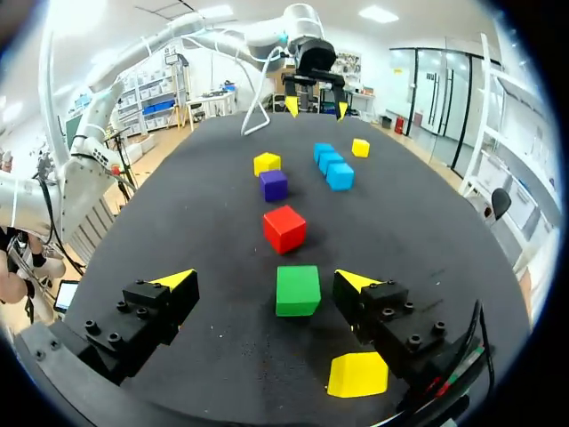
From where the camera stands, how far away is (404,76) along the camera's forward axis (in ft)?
9.32

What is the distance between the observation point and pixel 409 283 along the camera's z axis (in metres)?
0.14

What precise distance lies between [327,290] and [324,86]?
4622mm

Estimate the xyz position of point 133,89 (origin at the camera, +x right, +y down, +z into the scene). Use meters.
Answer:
(-3.464, -2.937, 3.028)

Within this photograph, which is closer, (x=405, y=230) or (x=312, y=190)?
(x=405, y=230)

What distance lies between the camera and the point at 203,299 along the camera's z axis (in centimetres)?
13.7

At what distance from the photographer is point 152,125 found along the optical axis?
145.11 inches

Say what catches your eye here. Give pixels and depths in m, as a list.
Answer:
- purple cube (273, 184): 0.231 m
- green cube (297, 290): 0.116 m
- red cube (284, 228): 0.166 m

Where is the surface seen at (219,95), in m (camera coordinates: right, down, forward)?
(-0.718, -1.501, 2.149)

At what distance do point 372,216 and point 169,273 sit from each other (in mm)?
242

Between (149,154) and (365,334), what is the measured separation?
335.2cm

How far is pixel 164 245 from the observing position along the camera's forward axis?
0.18m

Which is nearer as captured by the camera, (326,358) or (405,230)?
(326,358)

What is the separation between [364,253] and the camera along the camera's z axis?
6.81 inches

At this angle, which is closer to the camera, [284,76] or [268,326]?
[268,326]

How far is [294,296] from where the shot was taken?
4.42 inches

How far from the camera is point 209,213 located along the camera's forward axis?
227 mm

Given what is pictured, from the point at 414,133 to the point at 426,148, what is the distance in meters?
0.62
